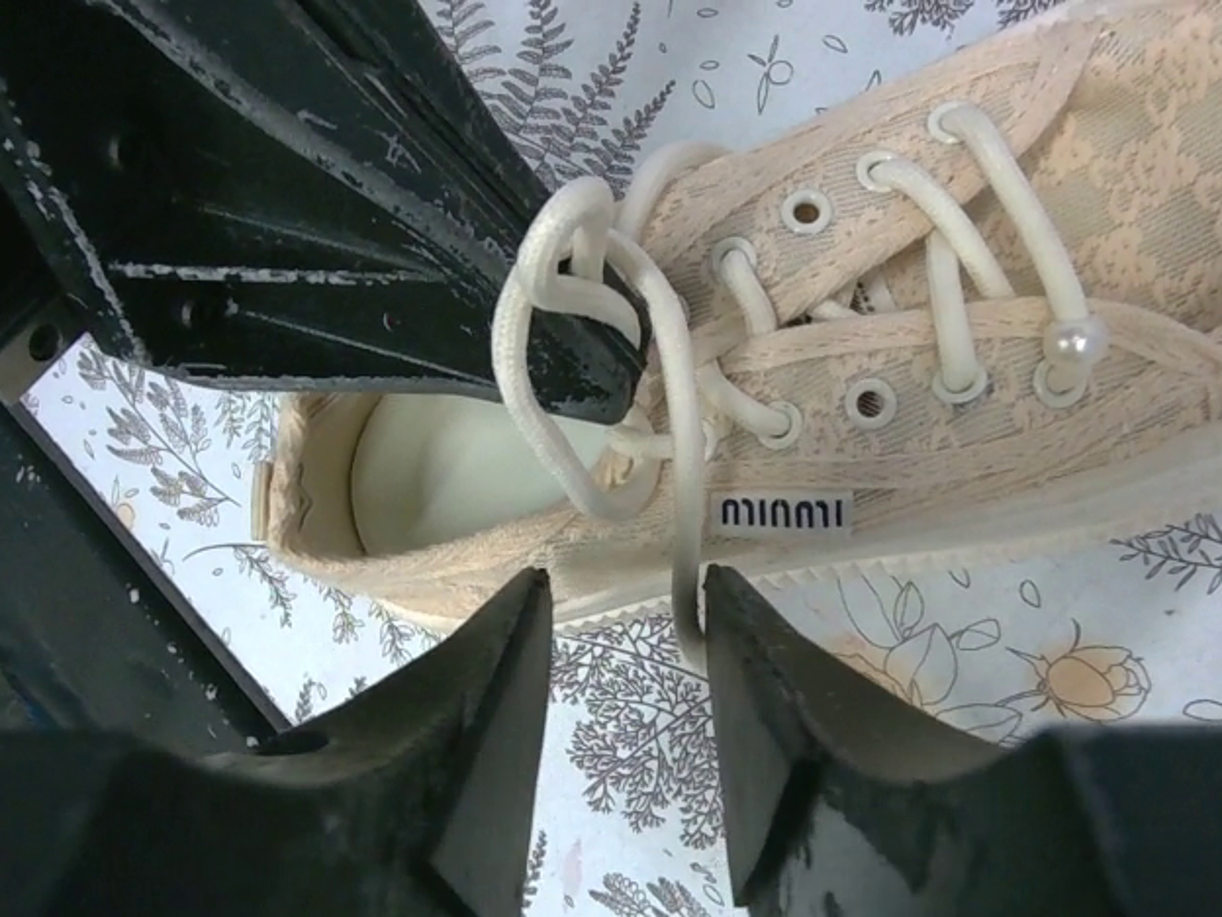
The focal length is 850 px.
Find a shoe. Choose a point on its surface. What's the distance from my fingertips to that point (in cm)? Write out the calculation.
Where the fingertips would meet: at (626, 584), depth ≈ 14.9 cm
Shoe: at (1150, 161), depth ≈ 15.2 cm
Ahead = object depth - fingertip depth = 15.2 - 14.9 = 0.3 cm
Right of the fingertips ≈ 9.5 cm
Down from the fingertips ≈ -7.6 cm
Straight-line distance = sqrt(ahead^2 + right^2 + down^2) = sqrt(0.3^2 + 9.5^2 + (-7.6)^2) = 12.2 cm
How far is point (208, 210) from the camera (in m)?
0.127
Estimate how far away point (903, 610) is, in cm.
19.5
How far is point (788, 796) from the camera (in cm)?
7.8
